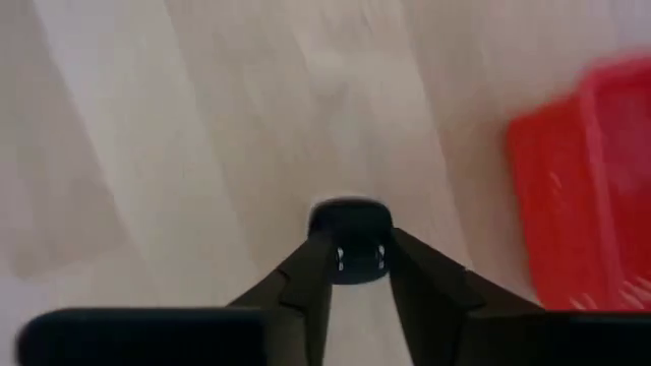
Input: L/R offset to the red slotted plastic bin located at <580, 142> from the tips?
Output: 65 mm to the right
